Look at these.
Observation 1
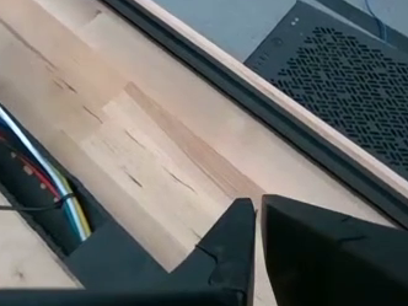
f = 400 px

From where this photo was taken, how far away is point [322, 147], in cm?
36.9 centimetres.
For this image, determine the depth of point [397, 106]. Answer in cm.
68.4 centimetres.
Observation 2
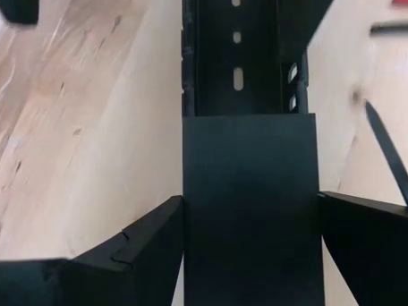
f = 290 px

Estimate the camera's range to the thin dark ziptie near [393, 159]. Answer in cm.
14.8 centimetres.
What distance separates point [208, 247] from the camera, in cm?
10.2 centimetres.
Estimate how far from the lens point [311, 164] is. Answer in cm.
10.2 centimetres.
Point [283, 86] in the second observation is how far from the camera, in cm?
14.8 centimetres.
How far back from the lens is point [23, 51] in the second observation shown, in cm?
17.1 centimetres.
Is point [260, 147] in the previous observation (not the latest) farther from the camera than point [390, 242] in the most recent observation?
Yes.
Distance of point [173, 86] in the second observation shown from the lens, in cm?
16.2 centimetres.
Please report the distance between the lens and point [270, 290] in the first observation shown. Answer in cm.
33.6 centimetres.
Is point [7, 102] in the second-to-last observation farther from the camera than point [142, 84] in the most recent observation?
Yes.
